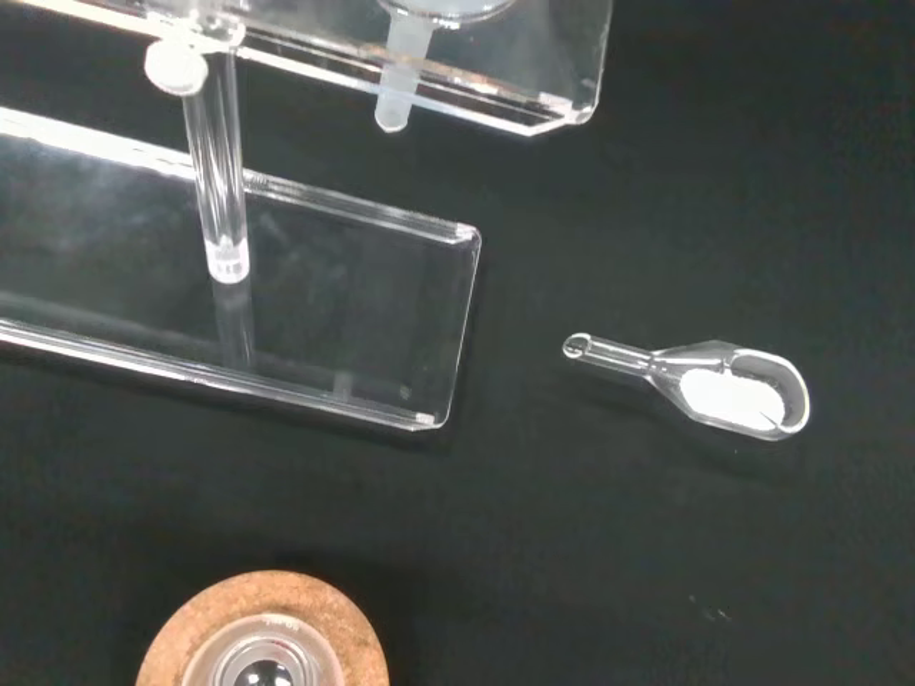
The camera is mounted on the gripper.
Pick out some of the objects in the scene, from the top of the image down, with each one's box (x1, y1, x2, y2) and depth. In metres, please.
glass weighing funnel: [14, 0, 613, 136]; 0.192 m
clear acrylic rack: [0, 0, 612, 432]; 0.353 m
glass test tube: [146, 39, 250, 284]; 0.244 m
glass weighing funnel: [563, 333, 811, 440]; 0.370 m

